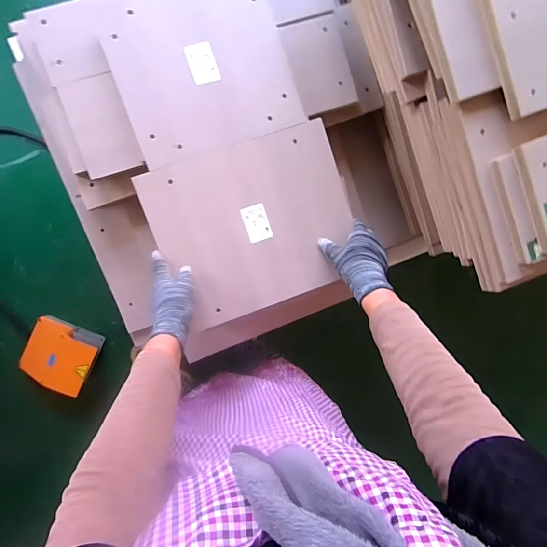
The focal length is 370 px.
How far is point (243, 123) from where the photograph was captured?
616 millimetres

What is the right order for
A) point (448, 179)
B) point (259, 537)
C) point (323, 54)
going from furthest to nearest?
1. point (323, 54)
2. point (448, 179)
3. point (259, 537)

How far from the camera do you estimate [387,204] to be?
82.5 cm

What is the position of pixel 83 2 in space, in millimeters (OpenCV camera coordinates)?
(-300, -428, 577)

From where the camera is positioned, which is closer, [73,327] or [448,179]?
[448,179]

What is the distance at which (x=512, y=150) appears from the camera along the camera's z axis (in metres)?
0.485

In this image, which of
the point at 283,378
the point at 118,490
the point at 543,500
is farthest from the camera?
the point at 283,378

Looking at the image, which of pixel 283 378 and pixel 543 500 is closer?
pixel 543 500

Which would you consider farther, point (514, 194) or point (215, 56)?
point (215, 56)

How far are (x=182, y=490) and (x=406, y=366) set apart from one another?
29.0 centimetres

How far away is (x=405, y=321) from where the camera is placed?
48.9 centimetres

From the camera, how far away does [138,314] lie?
2.460 feet

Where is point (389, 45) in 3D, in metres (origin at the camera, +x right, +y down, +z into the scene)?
(0.173, -0.342, 0.547)

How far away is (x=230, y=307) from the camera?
63.7 centimetres

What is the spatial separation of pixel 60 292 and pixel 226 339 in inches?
29.88

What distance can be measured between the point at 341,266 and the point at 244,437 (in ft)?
0.953

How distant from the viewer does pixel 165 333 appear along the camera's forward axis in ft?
1.592

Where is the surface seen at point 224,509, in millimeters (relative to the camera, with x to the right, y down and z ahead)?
(-34, 162, 252)

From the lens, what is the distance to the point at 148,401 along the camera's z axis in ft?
1.367

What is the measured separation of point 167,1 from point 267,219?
0.378 m

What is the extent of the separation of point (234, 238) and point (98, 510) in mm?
417

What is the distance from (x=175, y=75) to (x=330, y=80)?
0.275 metres

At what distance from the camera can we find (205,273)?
62.6 centimetres
